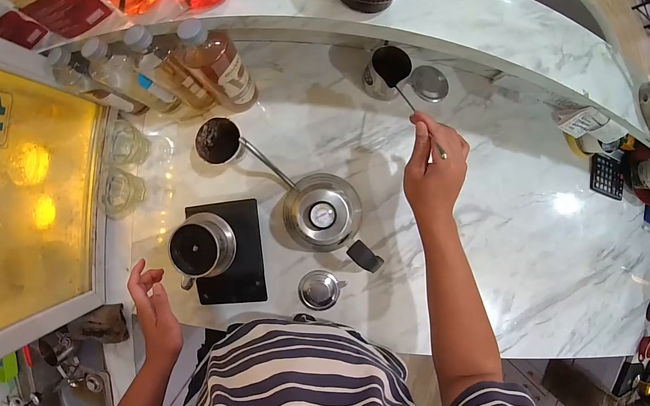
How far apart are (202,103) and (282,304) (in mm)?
399

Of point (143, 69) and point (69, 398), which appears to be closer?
point (143, 69)

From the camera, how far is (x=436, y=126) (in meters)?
0.378

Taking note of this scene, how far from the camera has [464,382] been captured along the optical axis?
0.350 meters

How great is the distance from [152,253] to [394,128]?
0.512 metres

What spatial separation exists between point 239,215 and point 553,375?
1.172 m

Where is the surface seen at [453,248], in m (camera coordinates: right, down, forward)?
(0.162, 0.052, 0.395)

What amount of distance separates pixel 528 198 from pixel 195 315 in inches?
27.67

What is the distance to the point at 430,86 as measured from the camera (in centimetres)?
60.0

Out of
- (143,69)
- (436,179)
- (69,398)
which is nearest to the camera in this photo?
(436,179)

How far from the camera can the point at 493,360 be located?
34.8 cm

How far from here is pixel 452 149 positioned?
383 mm

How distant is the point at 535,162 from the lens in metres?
0.589

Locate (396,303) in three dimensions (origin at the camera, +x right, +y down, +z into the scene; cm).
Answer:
(13.4, 18.0, 58.3)

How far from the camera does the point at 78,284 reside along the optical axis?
47.7 centimetres

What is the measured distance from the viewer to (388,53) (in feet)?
1.630

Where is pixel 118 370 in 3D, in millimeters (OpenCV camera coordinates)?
(-468, 366, 575)

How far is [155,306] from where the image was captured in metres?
0.407

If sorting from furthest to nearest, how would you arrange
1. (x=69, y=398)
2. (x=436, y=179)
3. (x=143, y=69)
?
1. (x=69, y=398)
2. (x=143, y=69)
3. (x=436, y=179)

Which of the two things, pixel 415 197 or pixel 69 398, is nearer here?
pixel 415 197

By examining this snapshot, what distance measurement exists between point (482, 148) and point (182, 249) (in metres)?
0.552

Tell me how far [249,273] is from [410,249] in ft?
0.948
